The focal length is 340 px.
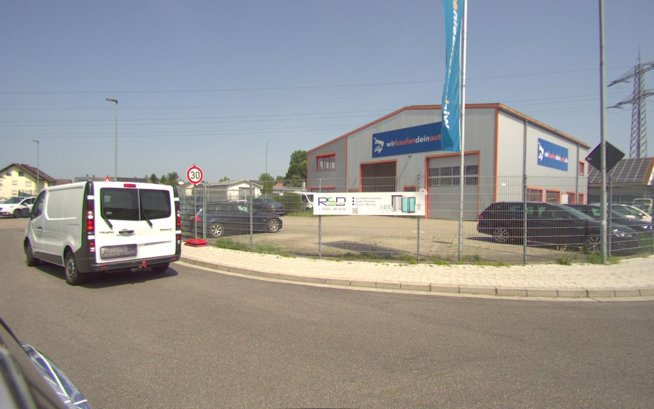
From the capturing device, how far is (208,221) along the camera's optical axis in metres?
11.7

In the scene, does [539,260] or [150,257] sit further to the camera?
[539,260]

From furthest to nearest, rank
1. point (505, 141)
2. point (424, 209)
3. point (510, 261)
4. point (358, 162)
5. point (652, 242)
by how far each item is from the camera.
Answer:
1. point (358, 162)
2. point (505, 141)
3. point (652, 242)
4. point (510, 261)
5. point (424, 209)

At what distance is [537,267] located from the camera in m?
7.62

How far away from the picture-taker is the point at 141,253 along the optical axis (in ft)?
20.7

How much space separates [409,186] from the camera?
26935mm

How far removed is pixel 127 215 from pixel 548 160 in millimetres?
31020

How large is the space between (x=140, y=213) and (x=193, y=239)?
2322 millimetres

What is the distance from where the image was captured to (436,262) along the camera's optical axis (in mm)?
8073

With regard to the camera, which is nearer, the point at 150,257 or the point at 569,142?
the point at 150,257

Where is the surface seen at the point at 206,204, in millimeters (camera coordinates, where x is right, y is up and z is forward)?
(-3998, -46, 11732)

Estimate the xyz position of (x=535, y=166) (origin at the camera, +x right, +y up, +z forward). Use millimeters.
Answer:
(16602, 2801, 26398)

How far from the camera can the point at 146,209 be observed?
8364 millimetres

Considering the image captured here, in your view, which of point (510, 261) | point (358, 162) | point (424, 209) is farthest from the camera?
point (358, 162)

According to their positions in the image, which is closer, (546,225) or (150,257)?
(150,257)

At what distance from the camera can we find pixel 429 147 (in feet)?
84.0

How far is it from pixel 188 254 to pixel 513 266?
7.12 metres

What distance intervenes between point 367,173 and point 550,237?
87.5 ft

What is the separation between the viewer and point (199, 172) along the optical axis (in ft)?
38.1

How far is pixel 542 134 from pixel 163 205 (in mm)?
29477

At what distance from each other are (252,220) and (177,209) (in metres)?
3.02

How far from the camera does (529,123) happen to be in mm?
25478

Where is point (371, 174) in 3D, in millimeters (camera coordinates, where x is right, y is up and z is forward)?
(5127, 2878, 34998)
